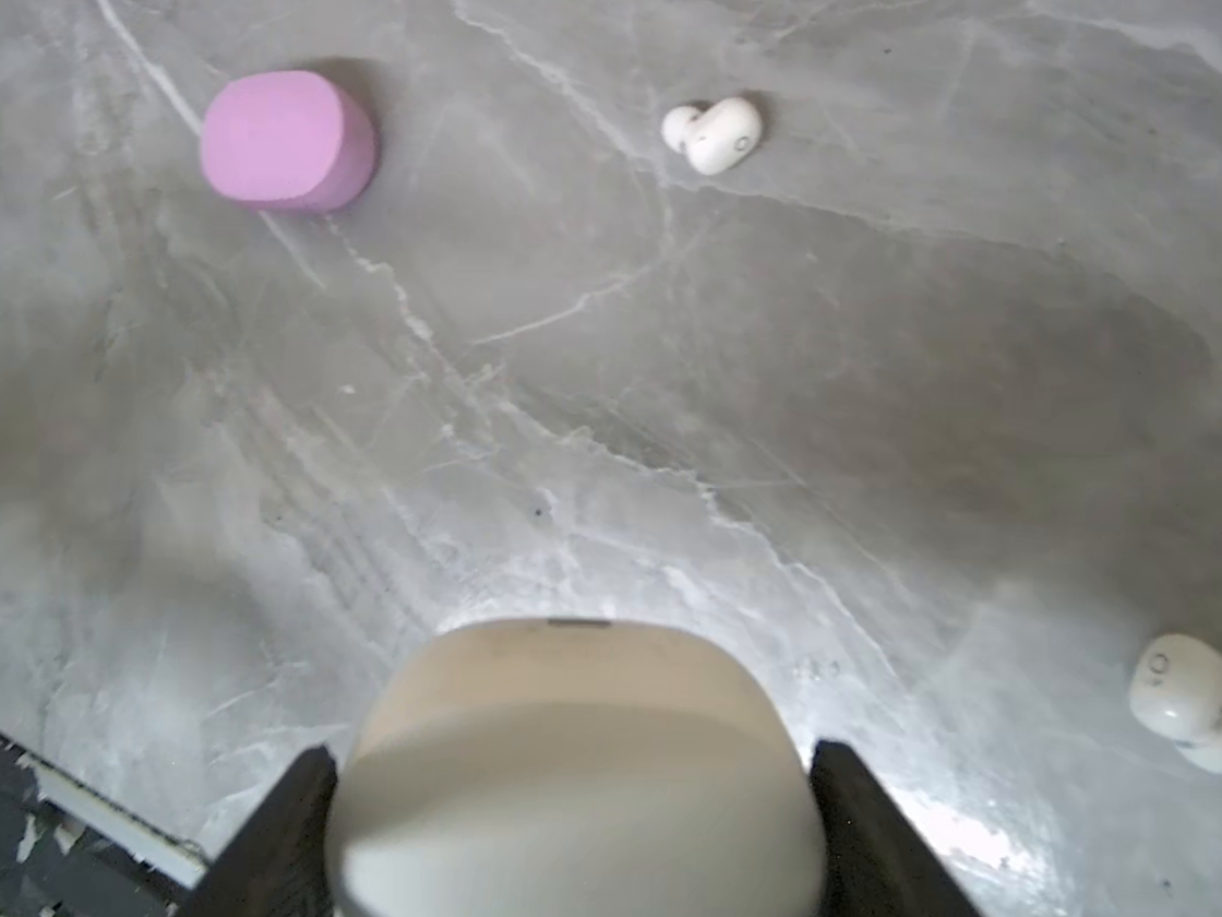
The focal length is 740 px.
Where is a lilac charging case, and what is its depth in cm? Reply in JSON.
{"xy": [289, 149], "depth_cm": 23.8}
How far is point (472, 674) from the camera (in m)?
0.088
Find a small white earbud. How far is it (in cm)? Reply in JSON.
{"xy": [1184, 671], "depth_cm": 16.0}
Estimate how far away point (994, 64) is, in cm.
19.0
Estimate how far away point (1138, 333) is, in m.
0.177
